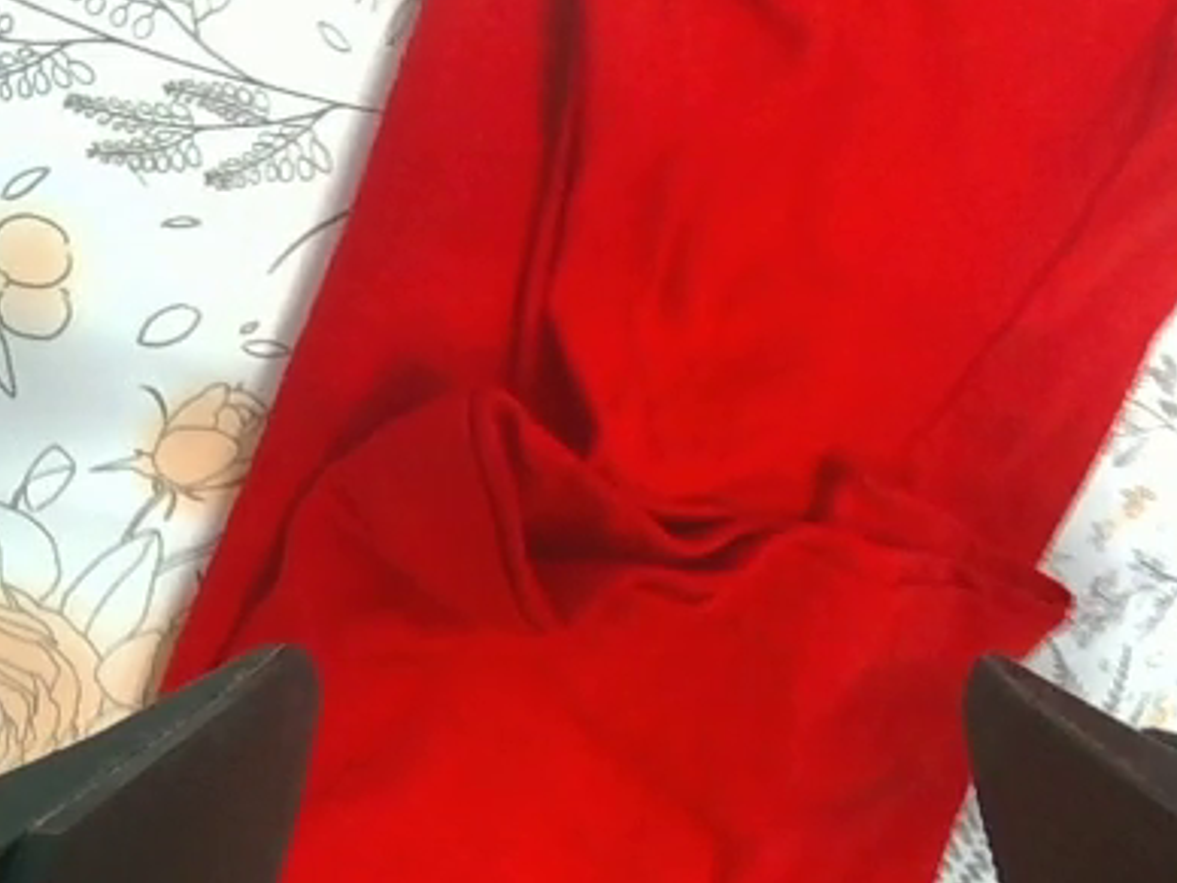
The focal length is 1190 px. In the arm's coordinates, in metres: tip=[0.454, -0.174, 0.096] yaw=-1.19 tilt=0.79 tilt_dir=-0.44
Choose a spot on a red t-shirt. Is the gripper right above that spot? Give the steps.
Red t-shirt: at (829, 125)
Where the gripper would land: (417, 538)
Offset right in the image ≈ 0.094 m
Offset up in the image ≈ 0.062 m
Image right, in the arm's axes = (cos(yaw), sin(yaw)) = (cos(-1.19), sin(-1.19)) = (0.372, -0.928)
Image up, in the arm's axes = (-sin(yaw), cos(yaw)) = (0.928, 0.372)
Move = offset right · image right + offset up · image up = 0.094 · (0.372, -0.928) + 0.062 · (0.928, 0.372) = (0.093, -0.064) m
Goal = tip + move = (0.454, -0.174) + (0.093, -0.064) = (0.547, -0.238) m
Distance to move = √(0.093² + (-0.064)²) = 0.113 m
Lined up (within 0.02 m)? 0.113 ≥ 0.02, so no
